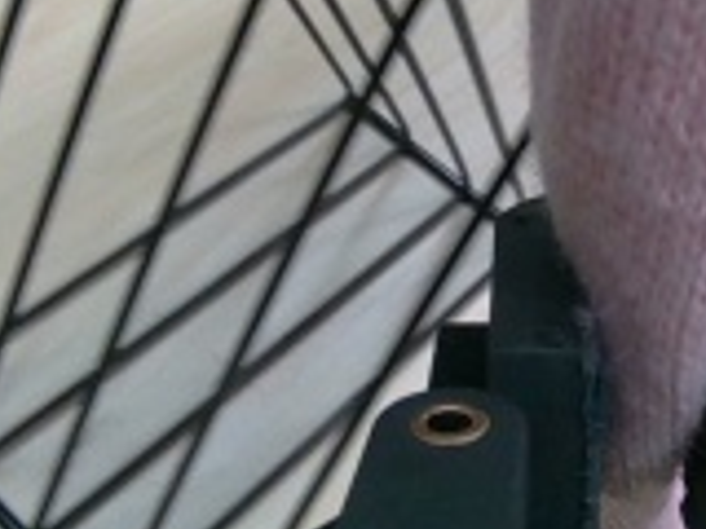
- Is the point at (491, 434) nearer the camera than the point at (99, 332) is?
= yes
- Tell me which of the point at (672, 522) and the point at (403, 465) is more distant from the lens.
= point at (672, 522)
- How far is the point at (491, 434) away from the point at (99, 332) in inches? No need to be exact. Leave out the unit.
= 11
- At what distance from the camera does the point at (90, 346) appear in inches? No need to be exact. Leave out the unit.
= 13
- What's the camera depth reading for the point at (567, 37) in inches? No need to be exact. Leave out the unit.
= 3
- How far are the point at (90, 346) and the point at (567, 37) from each other in inches? No need to be exact. Leave out the unit.
= 11
